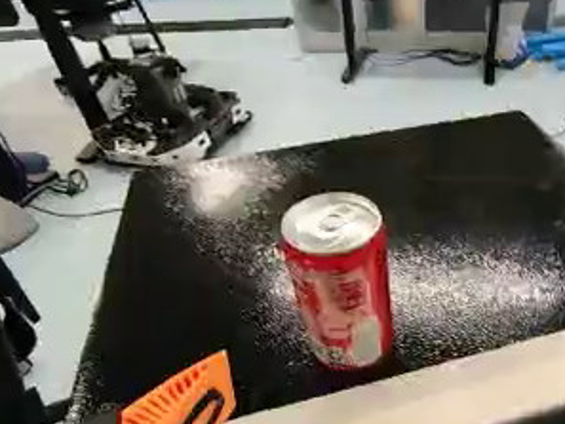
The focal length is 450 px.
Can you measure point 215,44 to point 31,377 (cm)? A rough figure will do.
306 cm.
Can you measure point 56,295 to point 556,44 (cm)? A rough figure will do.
294 cm.
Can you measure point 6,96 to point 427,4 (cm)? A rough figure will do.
272 cm.
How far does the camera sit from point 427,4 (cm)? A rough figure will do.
302 cm.
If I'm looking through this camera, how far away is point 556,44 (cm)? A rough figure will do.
267 cm.
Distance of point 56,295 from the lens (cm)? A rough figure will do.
171 cm.
